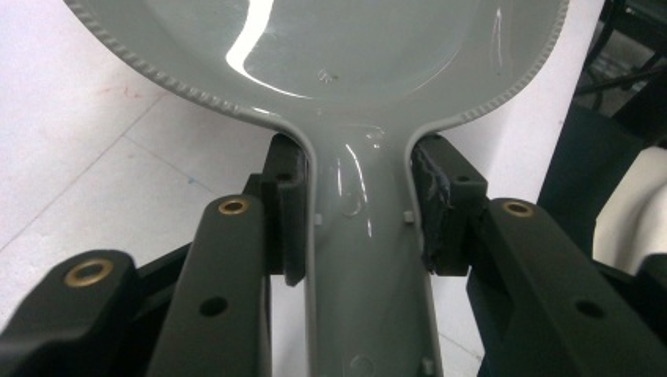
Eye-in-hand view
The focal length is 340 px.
**From the spot at column 143, row 289, how far is the spot at column 101, row 46, in centimetres?**
roughly 17.5 cm

**I'm checking: the spot at column 101, row 46 further than 10 cm from the camera? Reply YES or NO.**
YES

**The spot at column 304, row 234: more than 11 cm from the lens or not? Reply YES or NO.**
NO

**Of the spot at column 614, row 220 and the spot at column 143, row 289, which one is farther from the camera?**
The spot at column 614, row 220, by depth.

**Please identify which of the spot at column 471, row 237 and the spot at column 464, row 60 is nearest the camera.**
Should be the spot at column 471, row 237.

**Give me the depth of the spot at column 463, row 296. In centimetres, please.**
Looks like 16.1 cm.

**The spot at column 614, row 220 and the spot at column 471, row 237: distance, in centimetres?**
Just about 30.2 cm.

